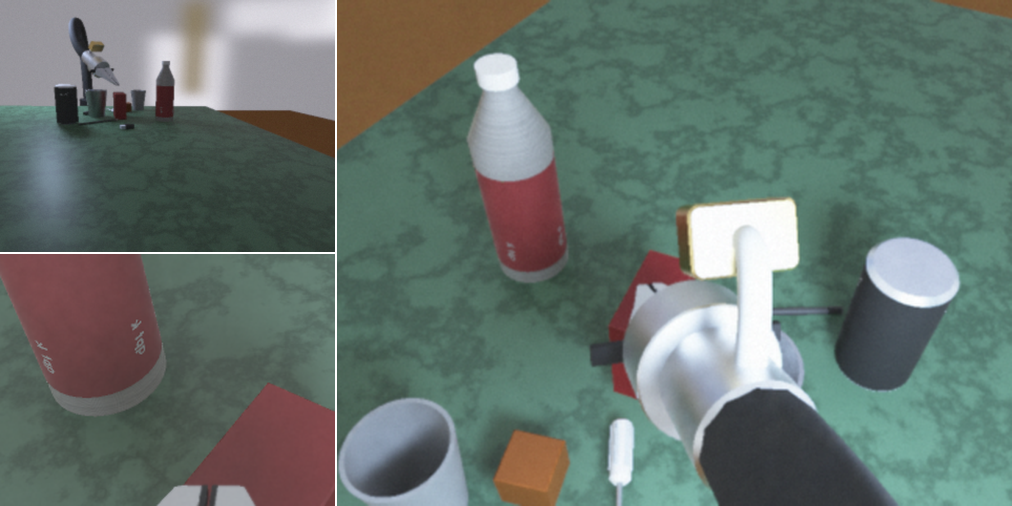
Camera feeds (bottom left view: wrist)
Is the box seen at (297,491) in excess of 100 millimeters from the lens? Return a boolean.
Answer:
true
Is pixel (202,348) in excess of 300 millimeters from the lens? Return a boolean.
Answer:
true
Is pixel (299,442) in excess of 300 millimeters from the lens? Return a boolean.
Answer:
false
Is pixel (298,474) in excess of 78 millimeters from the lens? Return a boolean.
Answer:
true
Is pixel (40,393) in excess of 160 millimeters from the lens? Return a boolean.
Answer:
true
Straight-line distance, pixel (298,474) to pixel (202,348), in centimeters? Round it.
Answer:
around 18 centimeters
